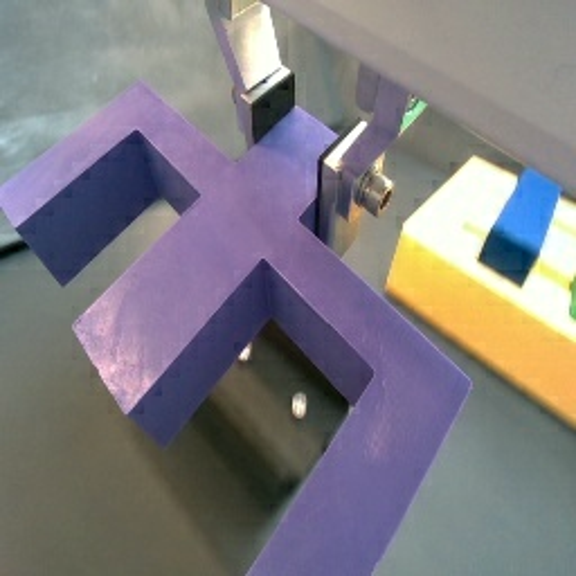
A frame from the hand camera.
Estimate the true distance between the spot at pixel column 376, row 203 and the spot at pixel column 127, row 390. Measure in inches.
3.6 in
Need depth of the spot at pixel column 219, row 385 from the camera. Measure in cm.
23.9 cm
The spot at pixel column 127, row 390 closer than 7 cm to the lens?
no
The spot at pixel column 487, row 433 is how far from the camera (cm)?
25.4 cm
